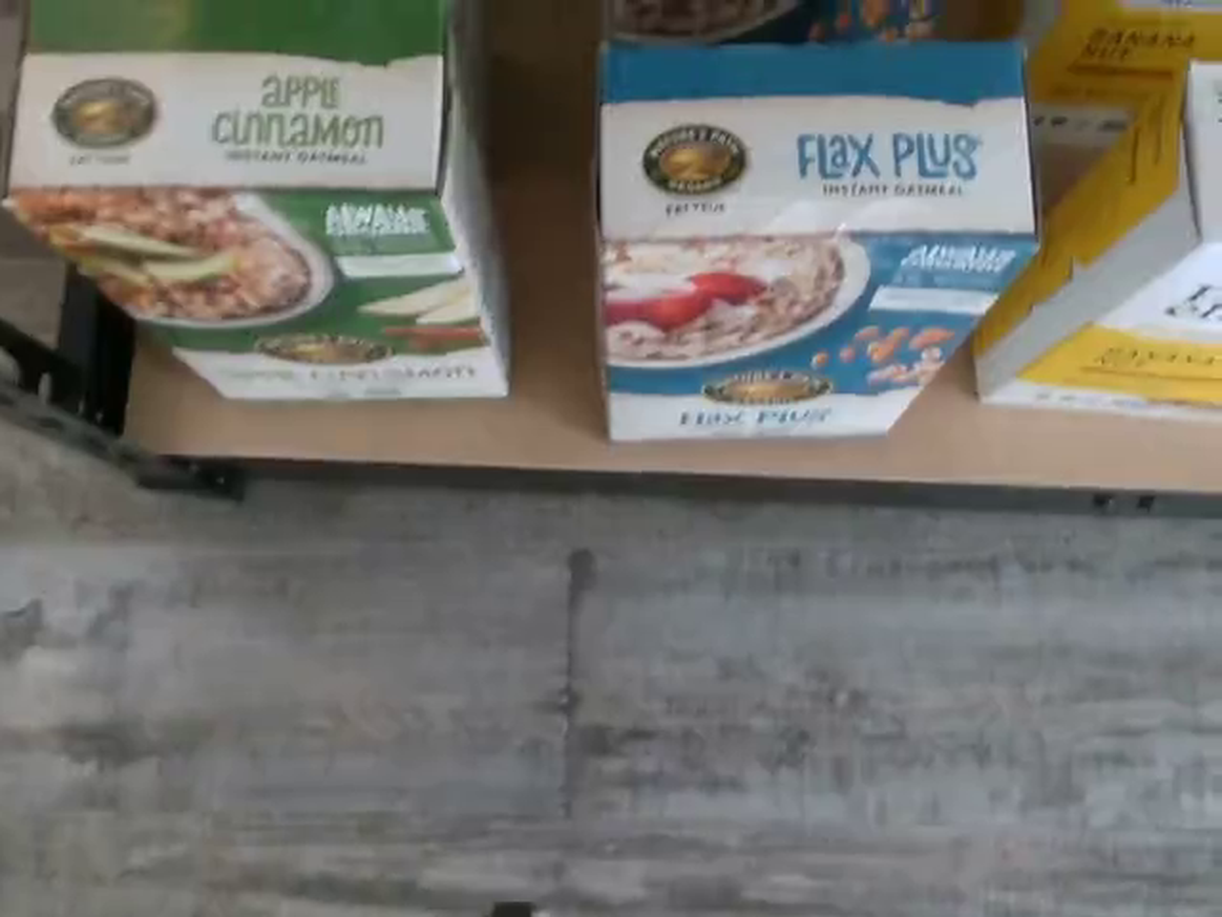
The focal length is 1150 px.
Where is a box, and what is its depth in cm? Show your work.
Pixel: (821, 211)
Opposite edges: (603, 243), (1036, 237)
Size in the image = √((1036 − 603)² + (243 − 237)²) = 433 px
Actual size ≈ 12.2 cm
Depth = focal length × actual size / size in the image = 1150 × 12.2 / 433 = 32.4 cm
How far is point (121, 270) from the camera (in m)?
0.370
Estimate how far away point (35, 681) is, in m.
0.586
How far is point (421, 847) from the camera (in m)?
0.570
